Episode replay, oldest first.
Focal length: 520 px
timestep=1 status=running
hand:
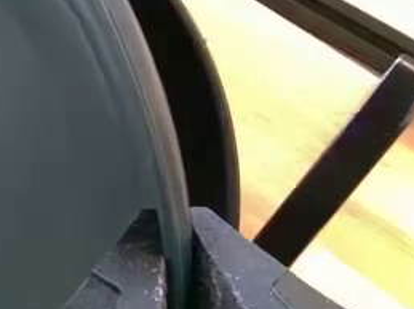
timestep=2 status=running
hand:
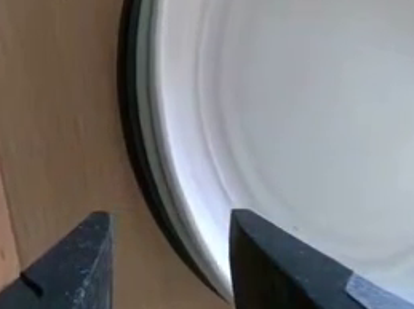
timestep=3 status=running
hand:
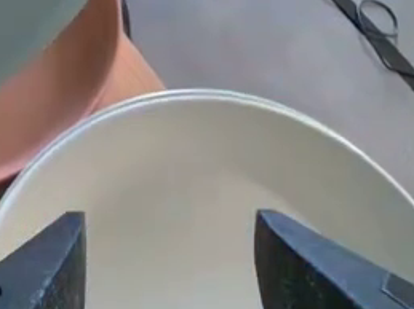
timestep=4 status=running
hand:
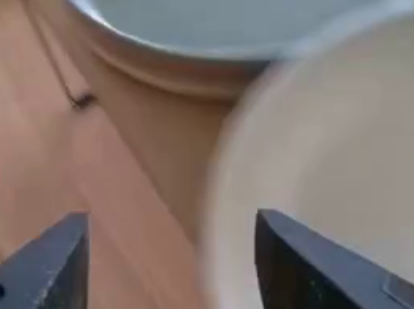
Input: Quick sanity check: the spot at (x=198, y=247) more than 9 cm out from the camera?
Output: Yes.
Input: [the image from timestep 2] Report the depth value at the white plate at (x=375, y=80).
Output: 20.6 cm from the camera.
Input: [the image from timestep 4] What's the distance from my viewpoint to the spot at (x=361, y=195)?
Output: Roughly 18.6 cm from the viewpoint.
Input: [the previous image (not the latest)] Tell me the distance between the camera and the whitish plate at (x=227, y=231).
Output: Approximately 22.7 cm.
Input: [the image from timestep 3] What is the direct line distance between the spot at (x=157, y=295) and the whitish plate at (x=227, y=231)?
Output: I get 4.2 cm.
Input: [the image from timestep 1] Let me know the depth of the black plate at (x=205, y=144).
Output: It's about 14.1 cm away.
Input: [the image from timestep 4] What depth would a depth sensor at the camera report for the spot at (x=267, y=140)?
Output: 17.6 cm or so.
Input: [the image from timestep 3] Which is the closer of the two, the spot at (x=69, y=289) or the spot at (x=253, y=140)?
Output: Going with the spot at (x=69, y=289).
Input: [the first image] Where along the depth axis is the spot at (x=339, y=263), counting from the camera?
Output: About 30.6 cm from the camera.
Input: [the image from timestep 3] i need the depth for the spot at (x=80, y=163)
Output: Roughly 19.9 cm from the viewpoint.
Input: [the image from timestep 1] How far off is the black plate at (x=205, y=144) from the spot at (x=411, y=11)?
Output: That's roughly 18.7 cm.
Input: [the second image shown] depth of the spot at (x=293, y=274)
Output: The spot at (x=293, y=274) sits about 7.9 cm away.
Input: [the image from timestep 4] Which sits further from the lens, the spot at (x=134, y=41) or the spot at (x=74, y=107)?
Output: The spot at (x=74, y=107) is deeper.
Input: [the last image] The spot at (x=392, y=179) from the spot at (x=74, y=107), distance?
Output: My estimate is 29.6 cm.
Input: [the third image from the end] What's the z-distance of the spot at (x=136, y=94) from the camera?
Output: Somewhere near 14.4 cm.
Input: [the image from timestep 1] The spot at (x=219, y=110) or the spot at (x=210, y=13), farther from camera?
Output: The spot at (x=210, y=13) is deeper.
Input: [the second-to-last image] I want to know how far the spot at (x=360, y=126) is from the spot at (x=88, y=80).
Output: roughly 147.9 cm
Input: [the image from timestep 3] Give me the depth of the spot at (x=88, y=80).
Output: 24.3 cm or so.
